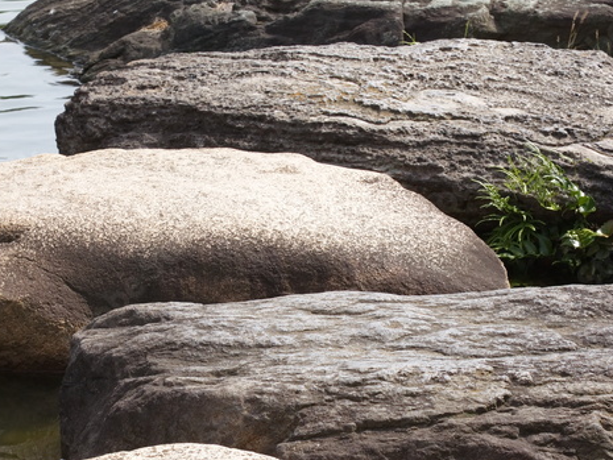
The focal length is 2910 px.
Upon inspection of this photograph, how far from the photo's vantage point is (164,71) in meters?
16.8

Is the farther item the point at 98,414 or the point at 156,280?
the point at 156,280

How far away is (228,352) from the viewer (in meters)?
10.5

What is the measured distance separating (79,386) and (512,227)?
4080mm

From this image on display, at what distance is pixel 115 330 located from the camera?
11110 millimetres

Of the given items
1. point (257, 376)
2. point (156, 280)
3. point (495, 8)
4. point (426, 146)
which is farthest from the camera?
point (495, 8)

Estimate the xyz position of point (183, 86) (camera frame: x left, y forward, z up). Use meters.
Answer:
(0.68, 16.26, 0.80)

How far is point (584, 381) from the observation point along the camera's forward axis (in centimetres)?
982

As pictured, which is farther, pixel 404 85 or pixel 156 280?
pixel 404 85

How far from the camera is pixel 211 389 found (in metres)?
10.0

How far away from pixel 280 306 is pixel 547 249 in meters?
3.34

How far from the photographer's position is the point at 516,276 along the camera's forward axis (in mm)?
14439

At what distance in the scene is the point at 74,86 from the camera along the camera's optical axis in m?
20.6

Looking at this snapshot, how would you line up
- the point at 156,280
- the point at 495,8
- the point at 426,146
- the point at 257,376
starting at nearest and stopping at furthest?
the point at 257,376 < the point at 156,280 < the point at 426,146 < the point at 495,8

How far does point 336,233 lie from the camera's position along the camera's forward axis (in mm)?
12818

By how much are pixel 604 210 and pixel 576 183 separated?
20 centimetres

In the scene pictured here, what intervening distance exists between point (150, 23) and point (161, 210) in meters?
7.87

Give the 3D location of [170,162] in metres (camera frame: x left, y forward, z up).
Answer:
(0.67, 14.27, 0.33)

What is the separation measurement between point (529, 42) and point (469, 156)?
119 inches

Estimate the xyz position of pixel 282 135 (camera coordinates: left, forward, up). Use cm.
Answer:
(12, 1532, 50)

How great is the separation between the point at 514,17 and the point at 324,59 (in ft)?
7.38

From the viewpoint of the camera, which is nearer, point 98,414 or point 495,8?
point 98,414

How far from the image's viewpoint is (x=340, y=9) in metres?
19.0
